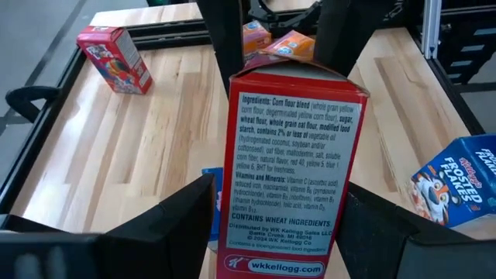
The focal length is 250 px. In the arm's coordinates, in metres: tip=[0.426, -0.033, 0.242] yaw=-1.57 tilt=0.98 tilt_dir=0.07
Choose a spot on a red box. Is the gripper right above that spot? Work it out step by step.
Red box: pixel (297, 104)
Going straight down, the gripper lands at: (272, 185)
Offset right in the picture ≈ 0.009 m
Offset up in the picture ≈ 0.002 m
Picture right, in the arm's axes = (cos(yaw), sin(yaw)) = (cos(-1.57), sin(-1.57)) = (0.001, -1.000)
Picture up, in the arm's axes = (-sin(yaw), cos(yaw)) = (1.000, 0.001)
Move = offset right × picture right + offset up × picture up = 0.009 × (0.001, -1.000) + 0.002 × (1.000, 0.001) = (0.002, -0.009) m
Target = tip + move = (0.426, -0.033) + (0.002, -0.009) = (0.428, -0.042) m
Distance to move = √(0.002² + (-0.009)²) = 0.009 m
Lined up (within 0.02 m)? 0.009 < 0.02, so yes
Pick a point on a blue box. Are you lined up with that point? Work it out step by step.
Blue box: pixel (453, 183)
Going straight down, the gripper lands at: (272, 185)
Offset right in the picture ≈ 0.192 m
Offset up in the picture ≈ 0.072 m
Picture right, in the arm's axes = (cos(yaw), sin(yaw)) = (cos(-1.57), sin(-1.57)) = (0.001, -1.000)
Picture up, in the arm's axes = (-sin(yaw), cos(yaw)) = (1.000, 0.001)
Move = offset right × picture right + offset up × picture up = 0.192 × (0.001, -1.000) + 0.072 × (1.000, 0.001) = (0.072, -0.192) m
Target = tip + move = (0.426, -0.033) + (0.072, -0.192) = (0.498, -0.225) m
Distance to move = √(0.072² + (-0.192)²) = 0.205 m
Lined up (within 0.02 m)? 0.205 ≥ 0.02, so no
